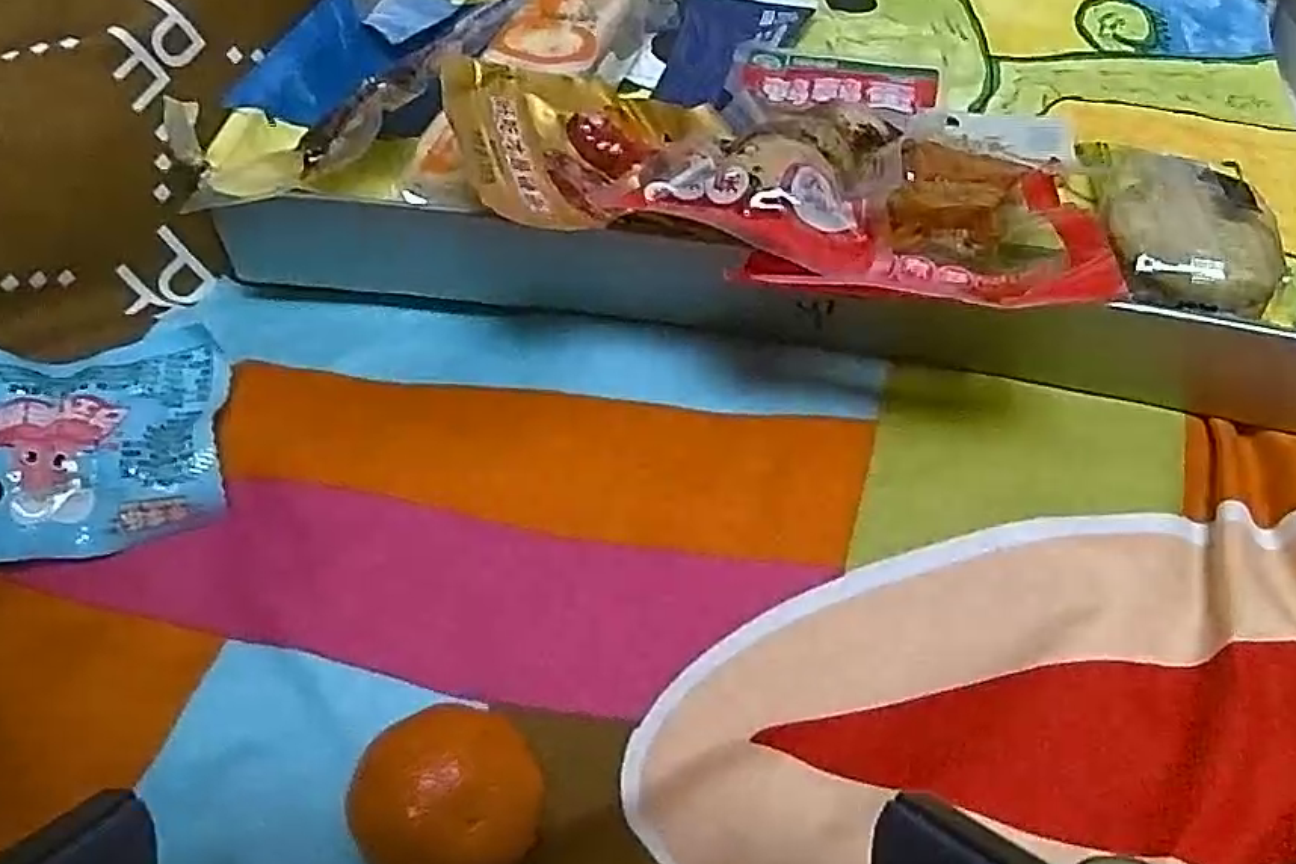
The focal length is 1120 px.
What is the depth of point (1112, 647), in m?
0.215
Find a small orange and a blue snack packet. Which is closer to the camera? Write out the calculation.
Small orange: pixel (447, 798), depth ~ 19.9 cm
Blue snack packet: pixel (50, 465), depth ~ 25.0 cm
Compare the depths: 19.9 < 25.0
Answer: small orange
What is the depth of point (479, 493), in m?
0.254
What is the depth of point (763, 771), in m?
0.221
